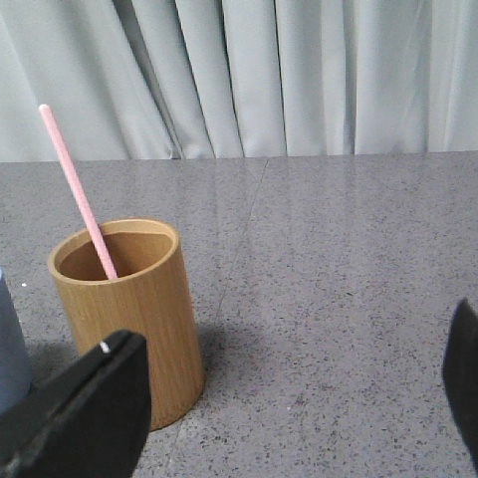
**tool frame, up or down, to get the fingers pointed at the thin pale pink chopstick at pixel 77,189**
Down.

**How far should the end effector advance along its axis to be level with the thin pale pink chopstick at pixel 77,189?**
23.2 centimeters.

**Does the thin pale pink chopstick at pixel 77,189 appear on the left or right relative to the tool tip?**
Left.

